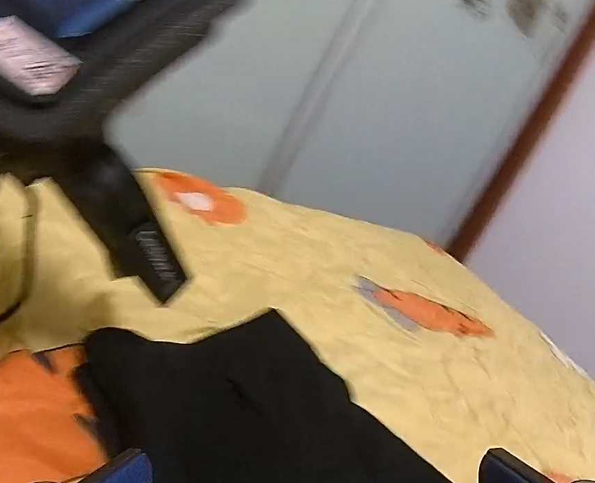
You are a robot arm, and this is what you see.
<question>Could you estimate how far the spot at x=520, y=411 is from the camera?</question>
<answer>Around 17.5in.</answer>
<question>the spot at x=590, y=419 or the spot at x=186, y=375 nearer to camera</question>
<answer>The spot at x=186, y=375.</answer>
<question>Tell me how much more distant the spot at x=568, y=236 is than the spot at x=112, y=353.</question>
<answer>Around 44.7in.</answer>
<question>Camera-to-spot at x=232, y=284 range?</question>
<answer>Around 15.6in.</answer>
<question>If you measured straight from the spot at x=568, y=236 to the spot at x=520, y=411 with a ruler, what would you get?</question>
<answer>Around 43.6in.</answer>
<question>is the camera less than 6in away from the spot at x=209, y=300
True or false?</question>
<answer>False.</answer>
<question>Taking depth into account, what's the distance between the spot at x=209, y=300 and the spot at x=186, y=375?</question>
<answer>Around 4.2in.</answer>
